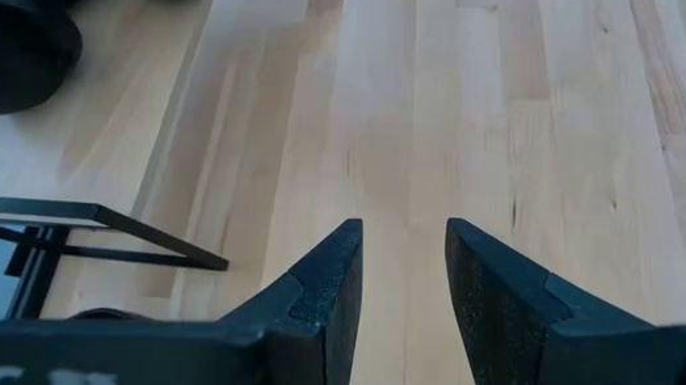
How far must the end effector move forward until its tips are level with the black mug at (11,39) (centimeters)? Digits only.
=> 20.1
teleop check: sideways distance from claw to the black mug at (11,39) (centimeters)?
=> left by 25.2
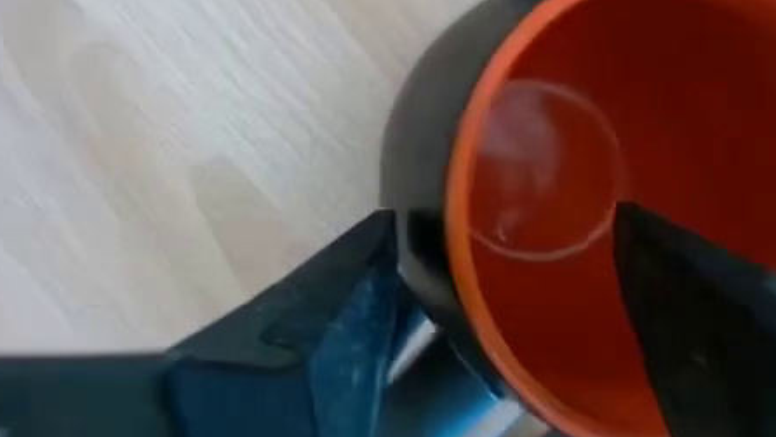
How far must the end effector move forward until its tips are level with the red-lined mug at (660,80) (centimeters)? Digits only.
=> 5.5
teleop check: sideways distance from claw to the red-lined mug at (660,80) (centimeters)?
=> right by 4.7
